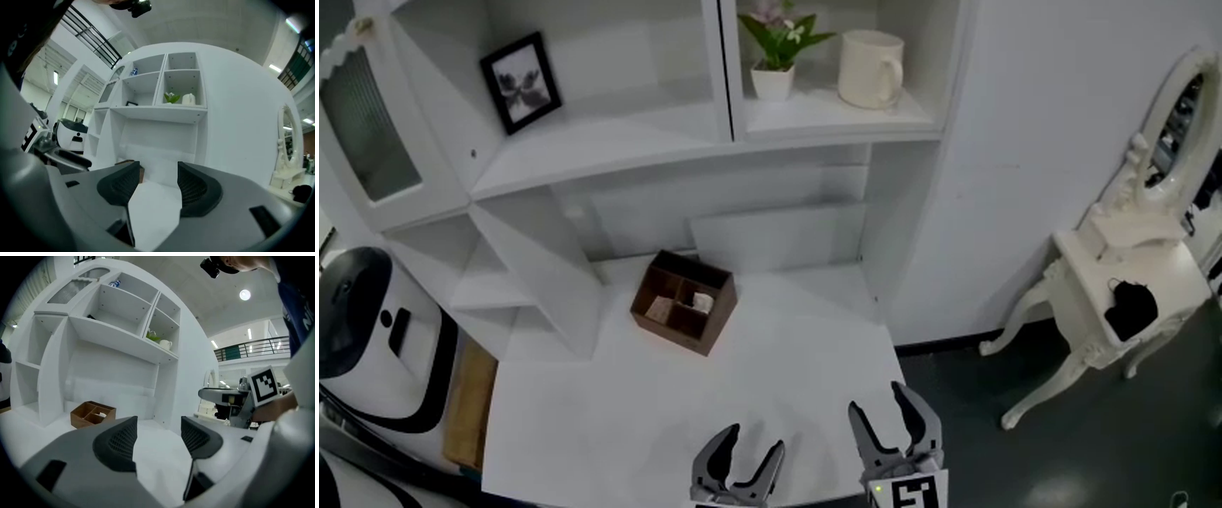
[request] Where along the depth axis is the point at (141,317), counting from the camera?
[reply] ~19.3 in
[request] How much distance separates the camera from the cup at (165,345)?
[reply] ~18.9 in
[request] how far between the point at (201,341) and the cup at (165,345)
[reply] ~47.1 in
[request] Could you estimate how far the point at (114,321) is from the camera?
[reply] ~17.9 in
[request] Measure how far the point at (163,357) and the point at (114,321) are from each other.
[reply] ~20.0 in
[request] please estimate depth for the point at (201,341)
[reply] ~47.9 in
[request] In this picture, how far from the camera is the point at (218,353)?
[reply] ~134.8 in
